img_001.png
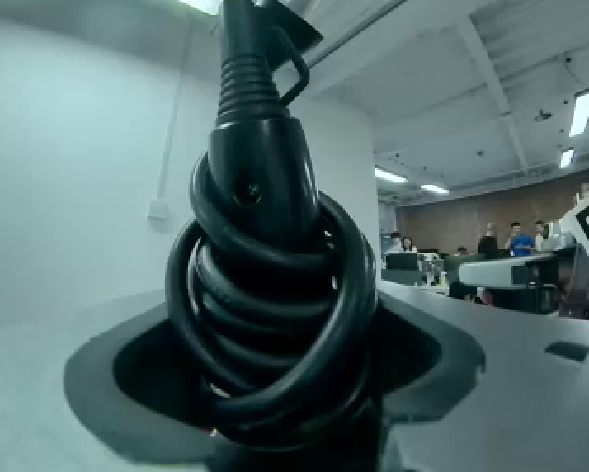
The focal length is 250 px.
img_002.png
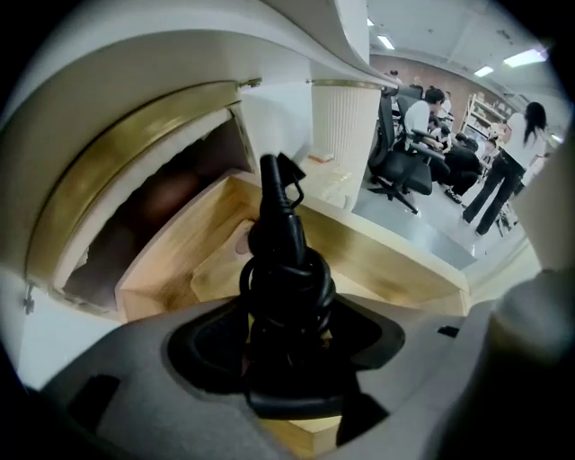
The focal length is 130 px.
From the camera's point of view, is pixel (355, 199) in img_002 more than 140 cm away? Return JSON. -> {"estimate": false}
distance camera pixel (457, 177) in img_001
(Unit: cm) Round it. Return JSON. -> {"estimate_cm": 510}
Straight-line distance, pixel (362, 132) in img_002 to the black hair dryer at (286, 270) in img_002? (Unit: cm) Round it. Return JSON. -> {"estimate_cm": 66}
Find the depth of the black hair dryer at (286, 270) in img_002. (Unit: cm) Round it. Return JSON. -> {"estimate_cm": 9}
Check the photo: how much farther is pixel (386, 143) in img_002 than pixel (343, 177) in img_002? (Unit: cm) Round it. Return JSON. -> {"estimate_cm": 30}
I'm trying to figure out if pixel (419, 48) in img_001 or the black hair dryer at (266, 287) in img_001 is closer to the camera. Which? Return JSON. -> {"estimate": "black hair dryer at (266, 287) in img_001"}
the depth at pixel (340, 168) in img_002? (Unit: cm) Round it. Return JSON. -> {"estimate_cm": 54}
